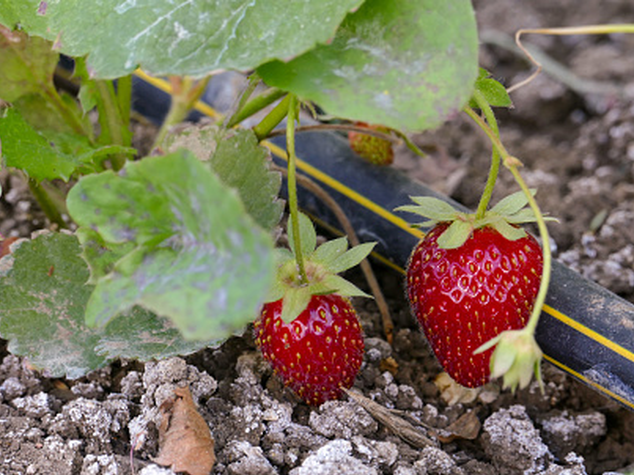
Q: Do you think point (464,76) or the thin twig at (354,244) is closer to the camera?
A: Point (464,76)
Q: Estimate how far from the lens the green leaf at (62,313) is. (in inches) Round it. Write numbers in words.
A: Eleven inches
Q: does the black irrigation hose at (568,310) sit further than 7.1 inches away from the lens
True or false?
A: True
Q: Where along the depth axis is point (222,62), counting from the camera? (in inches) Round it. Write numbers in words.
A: Nine inches
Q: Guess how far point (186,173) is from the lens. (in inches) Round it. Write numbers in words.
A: Nine inches
